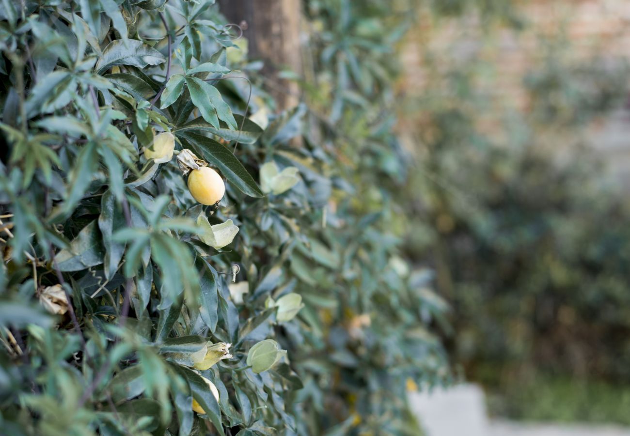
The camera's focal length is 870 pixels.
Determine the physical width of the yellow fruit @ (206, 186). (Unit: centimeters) 4.0 cm
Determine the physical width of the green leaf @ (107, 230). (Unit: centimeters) 2.7 cm
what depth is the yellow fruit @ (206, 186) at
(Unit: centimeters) 102.6 cm
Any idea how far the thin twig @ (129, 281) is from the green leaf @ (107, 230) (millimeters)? 70 mm
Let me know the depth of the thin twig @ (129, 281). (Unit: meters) 0.904 m
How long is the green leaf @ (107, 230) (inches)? 3.6 in
